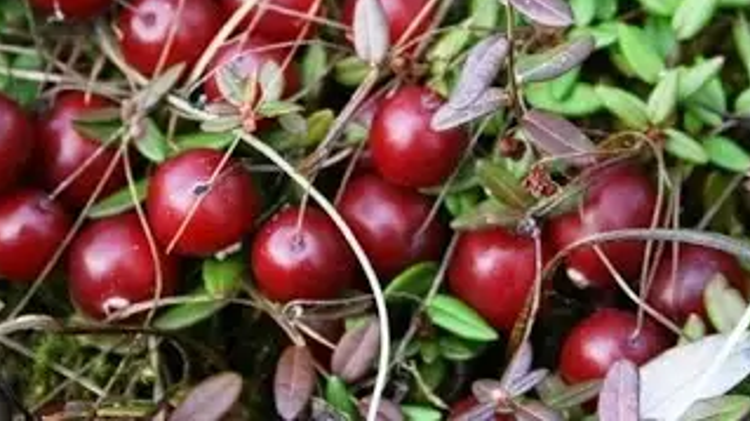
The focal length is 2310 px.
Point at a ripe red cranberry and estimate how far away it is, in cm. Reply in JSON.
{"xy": [605, 217], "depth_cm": 24.3}
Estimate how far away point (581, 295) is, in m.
0.252
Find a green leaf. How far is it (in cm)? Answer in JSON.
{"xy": [459, 318], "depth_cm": 24.4}
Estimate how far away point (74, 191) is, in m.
0.258
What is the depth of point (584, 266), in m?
0.244
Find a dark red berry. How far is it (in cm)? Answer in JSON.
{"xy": [76, 151], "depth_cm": 25.7}
